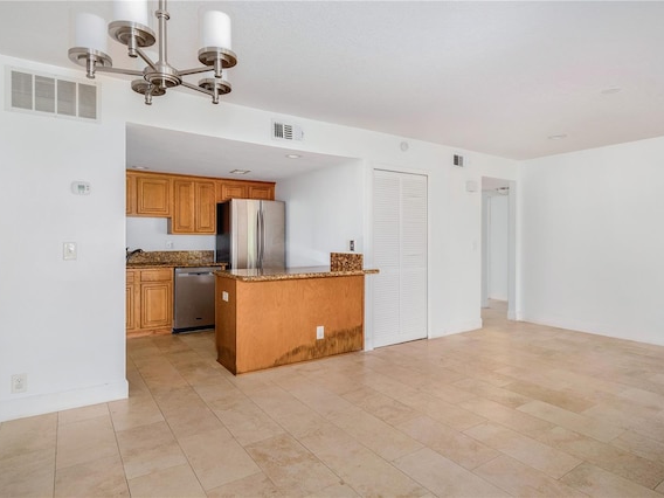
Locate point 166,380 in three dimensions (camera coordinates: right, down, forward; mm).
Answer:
(-1443, 1149, 3596)

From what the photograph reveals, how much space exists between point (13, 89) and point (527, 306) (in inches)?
253

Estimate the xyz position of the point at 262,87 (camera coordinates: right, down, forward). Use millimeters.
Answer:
(-552, -1287, 3262)

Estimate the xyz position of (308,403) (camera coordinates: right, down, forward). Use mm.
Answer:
(-179, 1161, 3069)

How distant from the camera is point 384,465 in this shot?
7.31 feet

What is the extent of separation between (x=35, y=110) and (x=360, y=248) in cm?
309

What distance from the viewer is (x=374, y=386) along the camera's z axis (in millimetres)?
3436

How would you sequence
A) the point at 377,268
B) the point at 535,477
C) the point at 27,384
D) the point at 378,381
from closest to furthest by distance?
the point at 535,477 < the point at 27,384 < the point at 378,381 < the point at 377,268

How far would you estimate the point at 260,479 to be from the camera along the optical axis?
2105 mm

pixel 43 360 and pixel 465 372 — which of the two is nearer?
pixel 43 360

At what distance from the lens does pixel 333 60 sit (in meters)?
2.77

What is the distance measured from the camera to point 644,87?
3162mm

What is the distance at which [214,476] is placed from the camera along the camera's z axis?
7.00ft

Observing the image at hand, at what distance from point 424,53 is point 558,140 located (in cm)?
309

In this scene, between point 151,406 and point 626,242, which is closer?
point 151,406

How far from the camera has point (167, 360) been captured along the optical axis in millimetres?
4181

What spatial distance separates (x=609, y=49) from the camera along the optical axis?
255 centimetres

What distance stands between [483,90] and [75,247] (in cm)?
335

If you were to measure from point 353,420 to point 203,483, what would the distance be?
1.07 meters

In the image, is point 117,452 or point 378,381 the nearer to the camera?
point 117,452

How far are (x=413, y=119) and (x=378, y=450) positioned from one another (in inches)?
120

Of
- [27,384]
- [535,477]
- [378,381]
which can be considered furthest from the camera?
[378,381]

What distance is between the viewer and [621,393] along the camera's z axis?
3250 millimetres
